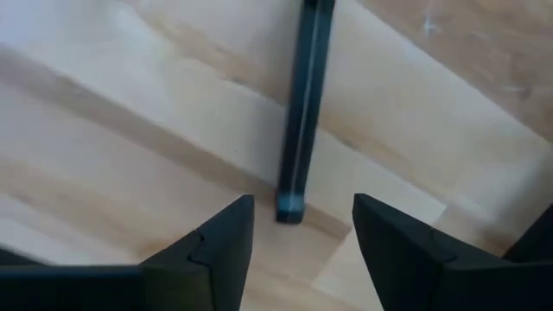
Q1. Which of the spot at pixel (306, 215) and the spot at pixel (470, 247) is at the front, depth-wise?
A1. the spot at pixel (470, 247)

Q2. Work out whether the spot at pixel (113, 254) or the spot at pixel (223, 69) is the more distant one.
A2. the spot at pixel (113, 254)

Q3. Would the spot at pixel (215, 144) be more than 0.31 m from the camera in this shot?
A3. no

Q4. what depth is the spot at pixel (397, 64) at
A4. 0.126 m

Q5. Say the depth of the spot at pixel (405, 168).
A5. 0.142 m

